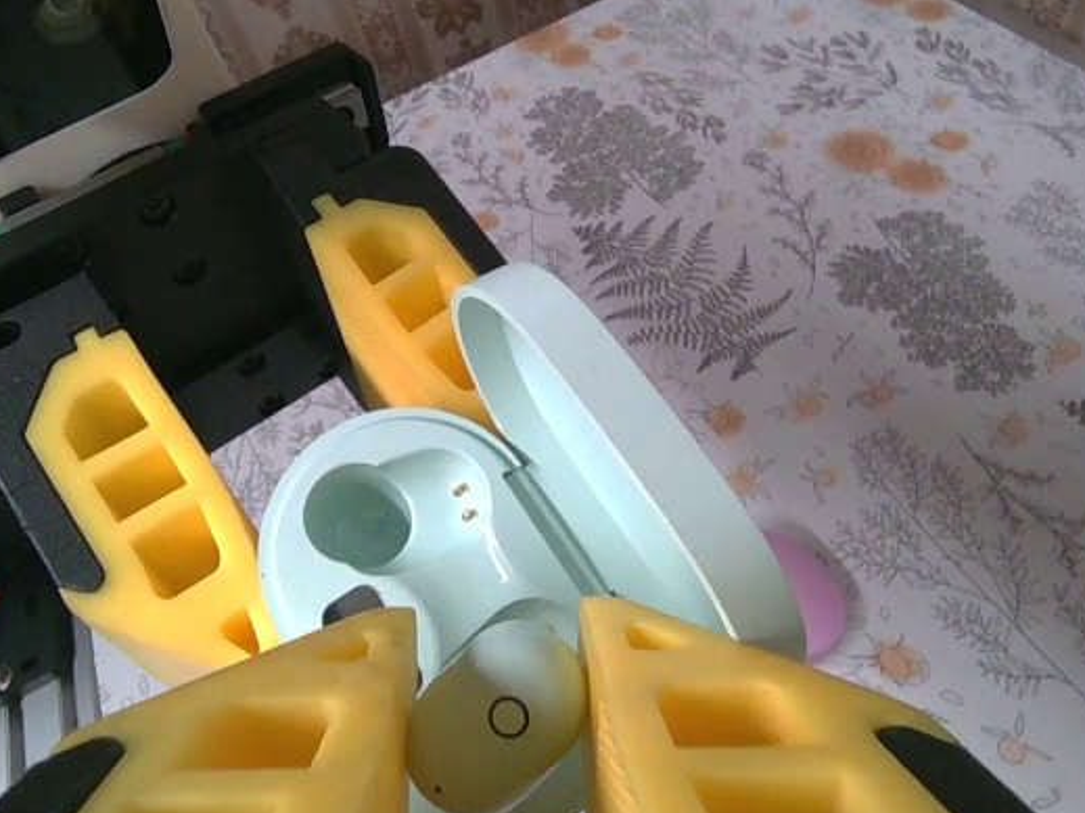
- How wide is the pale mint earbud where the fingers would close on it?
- 1.4 centimetres.
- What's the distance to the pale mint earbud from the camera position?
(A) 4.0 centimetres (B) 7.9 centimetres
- B
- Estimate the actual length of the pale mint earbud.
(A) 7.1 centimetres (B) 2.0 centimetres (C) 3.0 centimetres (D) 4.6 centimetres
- B
